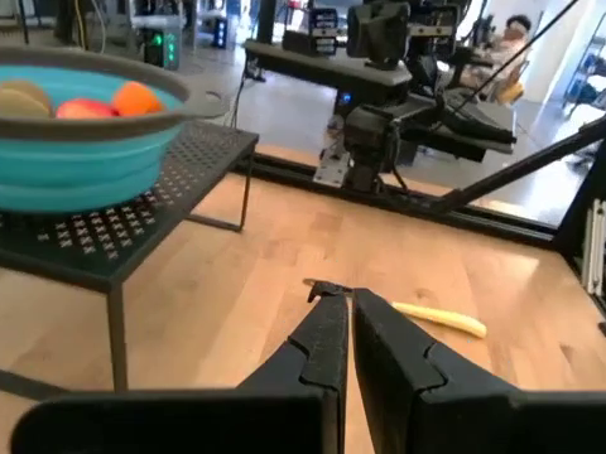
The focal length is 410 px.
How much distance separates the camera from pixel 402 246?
0.605 meters

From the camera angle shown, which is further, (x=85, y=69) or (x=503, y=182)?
(x=503, y=182)

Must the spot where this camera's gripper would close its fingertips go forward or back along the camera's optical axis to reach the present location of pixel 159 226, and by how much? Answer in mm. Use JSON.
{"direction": "forward", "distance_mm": 183}

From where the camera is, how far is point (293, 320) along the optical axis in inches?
16.83

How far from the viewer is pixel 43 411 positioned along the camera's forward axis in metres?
0.035

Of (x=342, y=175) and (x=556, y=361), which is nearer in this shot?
(x=556, y=361)

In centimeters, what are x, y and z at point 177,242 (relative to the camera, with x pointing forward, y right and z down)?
(51.4, -15.7, 2.0)

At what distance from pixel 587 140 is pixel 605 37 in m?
4.373

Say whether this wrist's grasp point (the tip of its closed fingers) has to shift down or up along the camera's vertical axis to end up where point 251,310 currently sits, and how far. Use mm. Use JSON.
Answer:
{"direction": "down", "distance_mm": 68}

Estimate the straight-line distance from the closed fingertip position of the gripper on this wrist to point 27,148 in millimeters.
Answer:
208

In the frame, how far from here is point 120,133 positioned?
9.42 inches

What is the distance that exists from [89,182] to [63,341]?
0.175 metres

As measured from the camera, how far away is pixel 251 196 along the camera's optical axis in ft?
2.170

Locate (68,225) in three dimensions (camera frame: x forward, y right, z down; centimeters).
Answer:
(27.2, -15.6, -0.1)

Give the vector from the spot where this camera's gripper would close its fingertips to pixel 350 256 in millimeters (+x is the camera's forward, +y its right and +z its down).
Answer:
(447, 53, 20)

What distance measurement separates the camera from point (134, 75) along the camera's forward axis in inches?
14.37

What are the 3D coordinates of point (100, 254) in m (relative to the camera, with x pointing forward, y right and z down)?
(0.253, -0.125, 0.017)

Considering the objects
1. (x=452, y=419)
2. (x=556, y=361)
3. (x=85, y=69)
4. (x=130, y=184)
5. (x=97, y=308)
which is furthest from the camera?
(x=556, y=361)

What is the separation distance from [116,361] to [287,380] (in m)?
0.253

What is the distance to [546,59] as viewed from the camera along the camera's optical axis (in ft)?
13.477

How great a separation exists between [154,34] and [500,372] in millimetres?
4867

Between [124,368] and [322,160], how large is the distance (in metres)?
0.581

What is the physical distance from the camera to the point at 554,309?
0.534 metres

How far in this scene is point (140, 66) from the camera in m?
0.364

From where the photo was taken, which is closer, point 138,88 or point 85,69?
point 138,88

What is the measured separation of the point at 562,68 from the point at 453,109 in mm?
4002

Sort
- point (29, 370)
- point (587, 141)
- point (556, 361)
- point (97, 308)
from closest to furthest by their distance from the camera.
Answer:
point (29, 370), point (97, 308), point (556, 361), point (587, 141)
